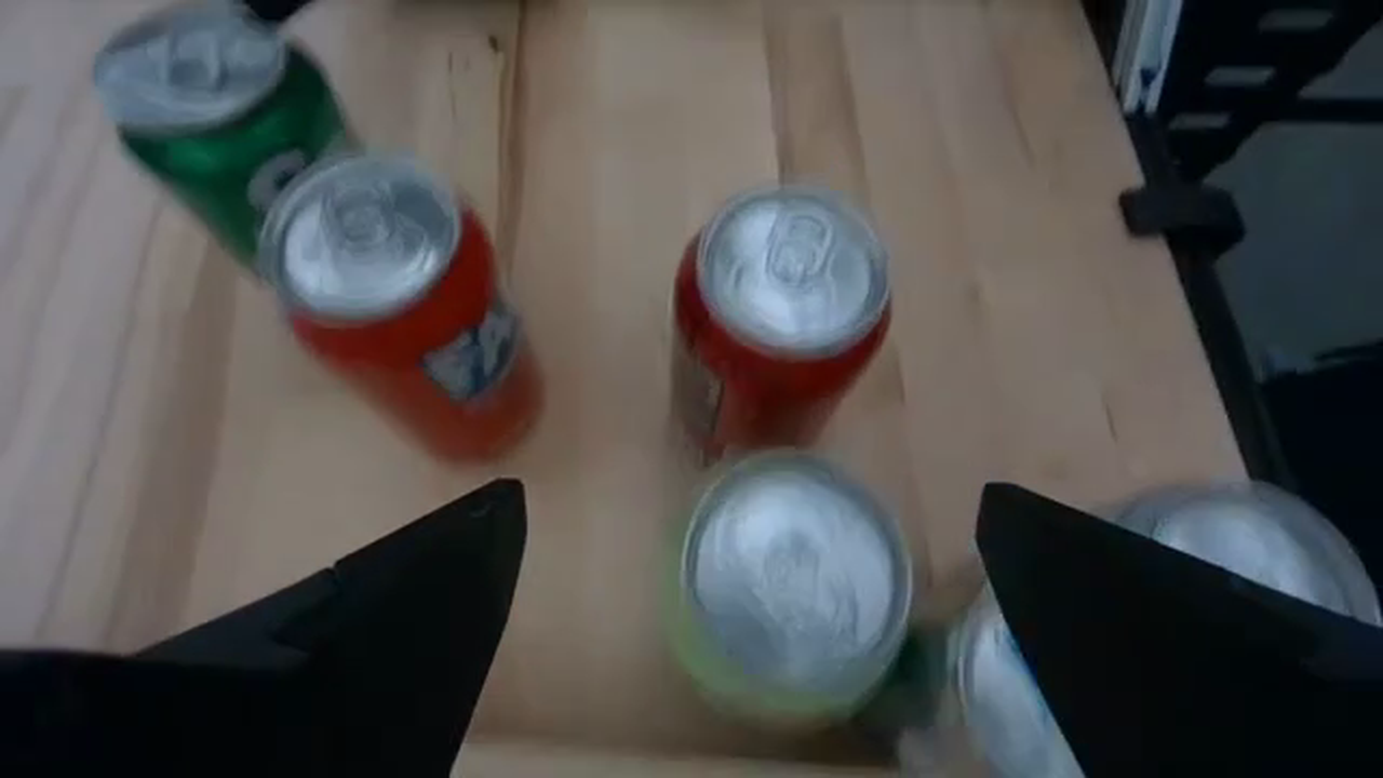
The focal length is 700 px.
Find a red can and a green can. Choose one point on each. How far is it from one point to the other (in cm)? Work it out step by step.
Red can: pixel (781, 294), depth ≈ 19.2 cm
Green can: pixel (219, 98), depth ≈ 21.0 cm
Gap across the image ≈ 18.0 cm
Depth gap = 21.0 - 19.2 = 1.8 cm
Total distance = sqrt(gap across the image^2 + depth gap^2) = sqrt(18.0^2 + 1.8^2) = 18.1 cm
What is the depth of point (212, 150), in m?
0.213
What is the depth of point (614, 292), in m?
0.328
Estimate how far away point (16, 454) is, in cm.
28.8
